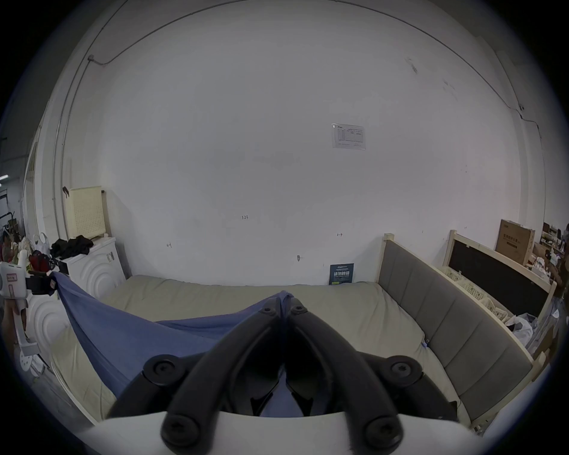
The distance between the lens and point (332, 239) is 1.093 m.
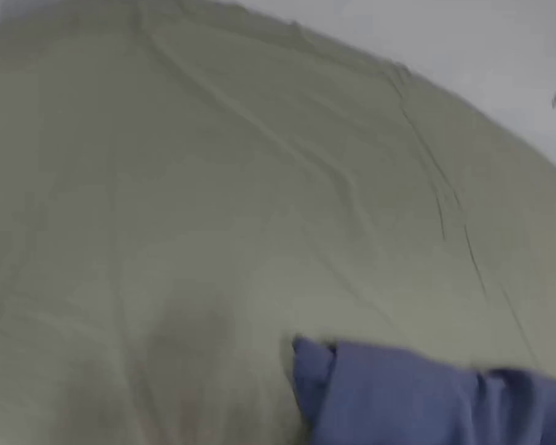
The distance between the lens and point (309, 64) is 0.731 m.
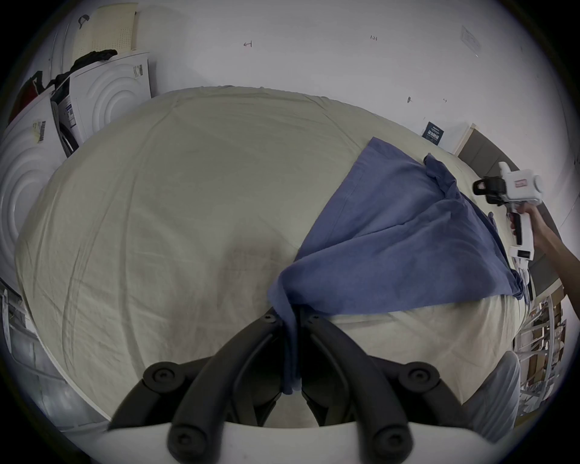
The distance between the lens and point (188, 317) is 0.102 m.
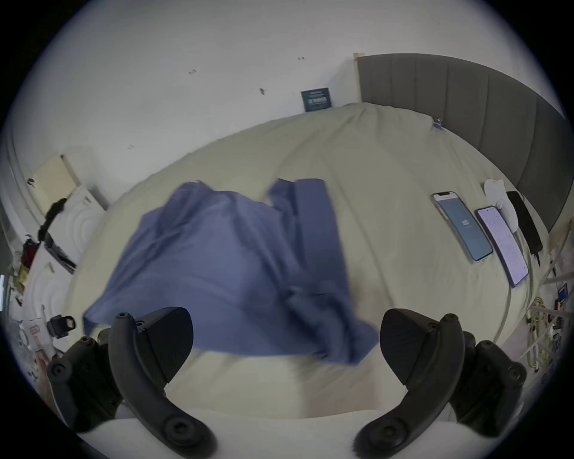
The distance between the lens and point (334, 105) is 0.877 m.
